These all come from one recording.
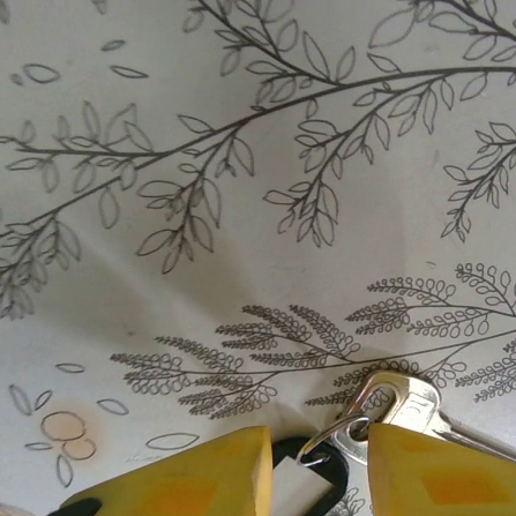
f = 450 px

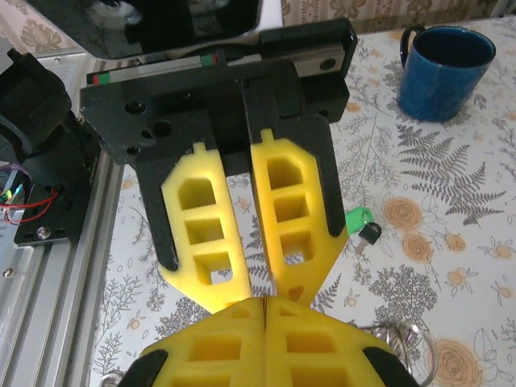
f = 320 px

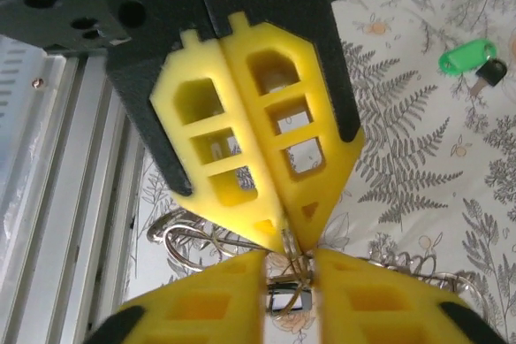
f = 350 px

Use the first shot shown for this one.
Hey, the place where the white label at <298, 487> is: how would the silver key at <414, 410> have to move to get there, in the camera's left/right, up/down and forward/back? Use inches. left by 1.0, then down by 0.8, then forward by 0.2
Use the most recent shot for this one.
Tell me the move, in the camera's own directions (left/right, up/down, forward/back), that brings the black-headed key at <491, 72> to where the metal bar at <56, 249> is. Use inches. left by 13.0, then down by 5.2, then back by 1.1
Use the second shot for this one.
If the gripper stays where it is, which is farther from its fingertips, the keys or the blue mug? blue mug
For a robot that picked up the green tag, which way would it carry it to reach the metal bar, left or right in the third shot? left
